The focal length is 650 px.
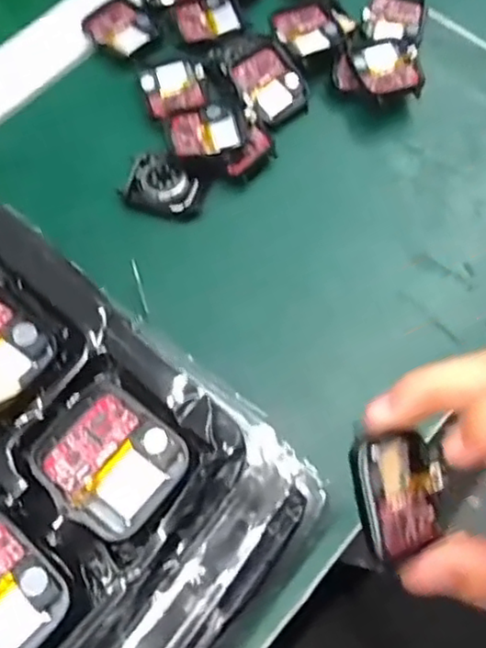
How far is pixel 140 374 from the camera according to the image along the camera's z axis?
0.208 metres

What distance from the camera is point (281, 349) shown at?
32.6 cm

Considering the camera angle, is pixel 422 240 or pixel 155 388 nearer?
pixel 155 388

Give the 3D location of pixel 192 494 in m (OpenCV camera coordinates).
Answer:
(-0.015, 0.052, 0.201)

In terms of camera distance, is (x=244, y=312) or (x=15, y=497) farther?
(x=244, y=312)

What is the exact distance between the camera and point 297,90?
375 mm

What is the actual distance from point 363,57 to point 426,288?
143 millimetres

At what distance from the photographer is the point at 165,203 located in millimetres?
354

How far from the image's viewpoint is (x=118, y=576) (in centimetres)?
19.1

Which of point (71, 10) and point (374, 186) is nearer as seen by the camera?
point (374, 186)

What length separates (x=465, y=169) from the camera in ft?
1.174

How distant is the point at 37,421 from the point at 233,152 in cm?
20.3

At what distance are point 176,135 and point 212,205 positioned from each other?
4.2 cm

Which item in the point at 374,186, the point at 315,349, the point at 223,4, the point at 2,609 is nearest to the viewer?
the point at 2,609

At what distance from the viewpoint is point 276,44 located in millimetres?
371

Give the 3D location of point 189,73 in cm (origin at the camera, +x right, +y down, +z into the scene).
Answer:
(-3.1, -14.7, 38.3)

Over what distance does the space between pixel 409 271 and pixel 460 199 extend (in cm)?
5.4

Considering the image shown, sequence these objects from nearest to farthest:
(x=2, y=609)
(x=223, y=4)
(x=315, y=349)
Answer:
(x=2, y=609) → (x=315, y=349) → (x=223, y=4)

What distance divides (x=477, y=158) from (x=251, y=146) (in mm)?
129

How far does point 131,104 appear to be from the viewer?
387mm

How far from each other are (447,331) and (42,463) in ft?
0.678

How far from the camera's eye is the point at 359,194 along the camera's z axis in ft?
1.188

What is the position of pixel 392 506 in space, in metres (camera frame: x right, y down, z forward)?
(0.050, 0.061, 0.213)
